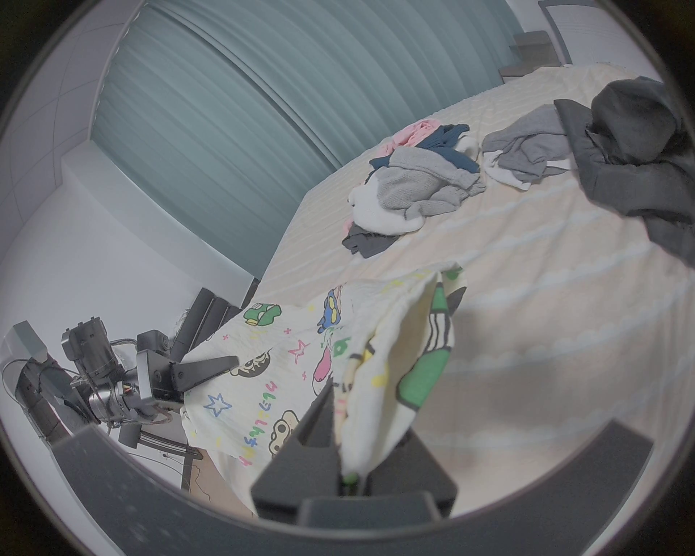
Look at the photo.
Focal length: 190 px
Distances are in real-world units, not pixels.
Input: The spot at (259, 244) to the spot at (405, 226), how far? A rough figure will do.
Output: 1.8 m
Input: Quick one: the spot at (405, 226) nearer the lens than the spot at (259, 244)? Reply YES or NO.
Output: YES
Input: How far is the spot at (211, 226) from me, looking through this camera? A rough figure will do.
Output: 1.6 m
